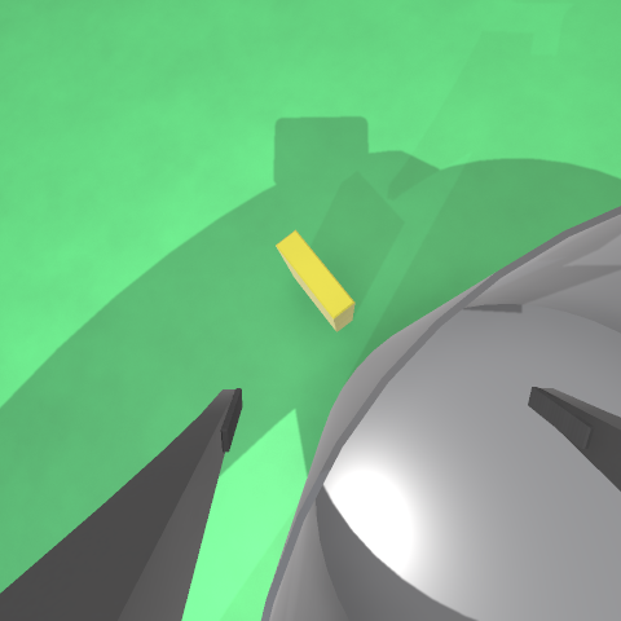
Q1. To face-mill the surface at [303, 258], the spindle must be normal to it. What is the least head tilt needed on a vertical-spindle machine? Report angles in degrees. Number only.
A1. 0

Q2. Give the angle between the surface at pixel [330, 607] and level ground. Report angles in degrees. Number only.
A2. 90

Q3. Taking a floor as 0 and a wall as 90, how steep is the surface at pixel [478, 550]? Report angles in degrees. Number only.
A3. 0

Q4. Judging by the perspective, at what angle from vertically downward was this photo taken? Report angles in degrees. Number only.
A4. 12

